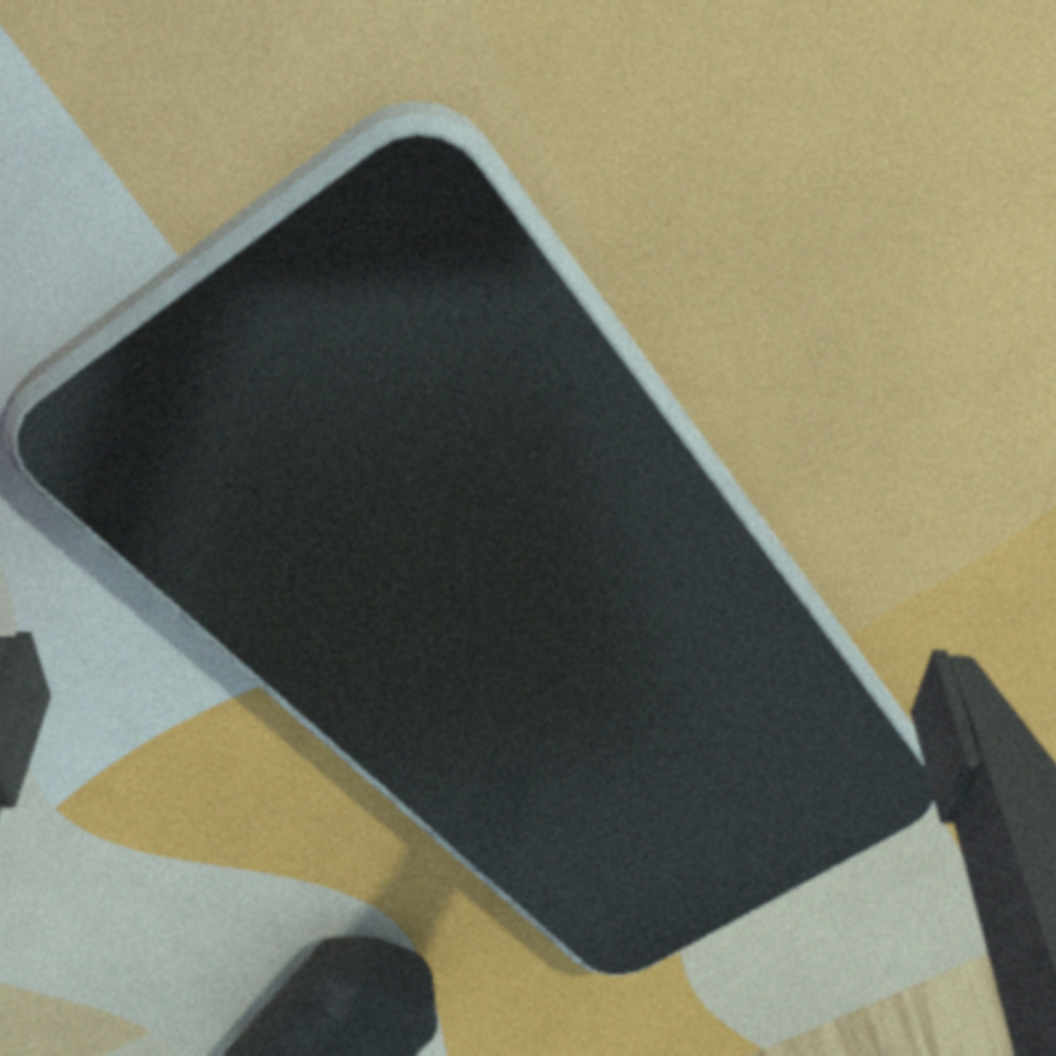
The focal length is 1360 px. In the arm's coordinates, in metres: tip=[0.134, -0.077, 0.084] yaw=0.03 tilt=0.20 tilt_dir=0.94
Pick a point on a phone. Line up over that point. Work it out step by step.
Phone: at (476, 546)
Spot straight below the gripper: (446, 442)
Error right in the picture ~ 0.004 m
Error up in the picture ~ -0.017 m
Picture right, in the arm's axes = (cos(yaw), sin(yaw)) = (cos(0.03), sin(0.03)) = (1.000, 0.030)
Picture up, in the arm's axes = (-sin(yaw), cos(yaw)) = (-0.030, 1.000)
Move = error right * picture right + error up * picture up = 0.004 * (1.000, 0.030) + (-0.017) * (-0.030, 1.000) = (0.005, -0.017) m
Goal = tip + move = (0.134, -0.077) + (0.005, -0.017) = (0.139, -0.094) m
Distance to move = sqrt(0.005**2 + (-0.017)**2) = 0.018 m
Lined up before moving (within 0.02 m)? 0.018 < 0.02, so yes
